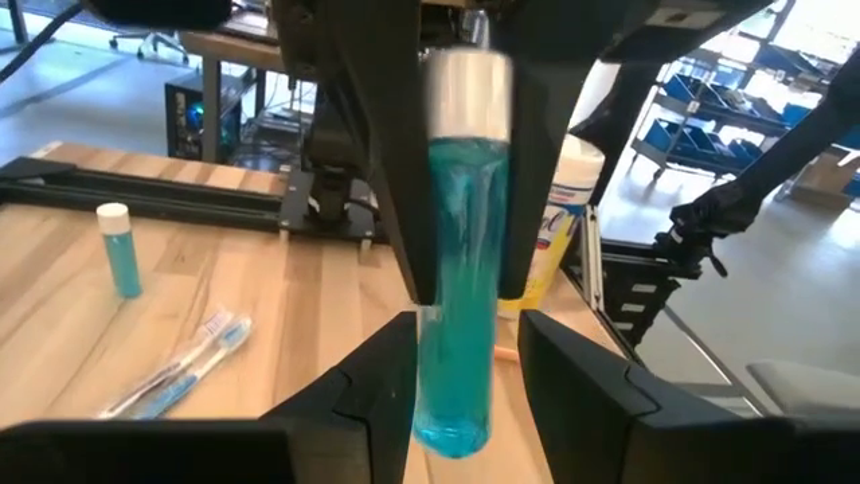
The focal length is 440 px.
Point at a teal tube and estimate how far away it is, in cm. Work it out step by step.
Location: (457, 338)
Opposite edges: (456, 458), (468, 48)
Size in pixels = sqrt((468 - 456)^2 + (458 - 48)^2) = 410 px
Physical size: about 9.3 cm
Distance = focal length * physical size / size in pixels = 440 * 9.3 / 410 = 10.0 cm
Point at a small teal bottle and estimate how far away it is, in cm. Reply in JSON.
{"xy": [118, 249], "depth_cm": 38.8}
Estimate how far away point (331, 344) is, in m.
0.426
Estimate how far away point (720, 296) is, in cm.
269.9
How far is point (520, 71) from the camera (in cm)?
10.1
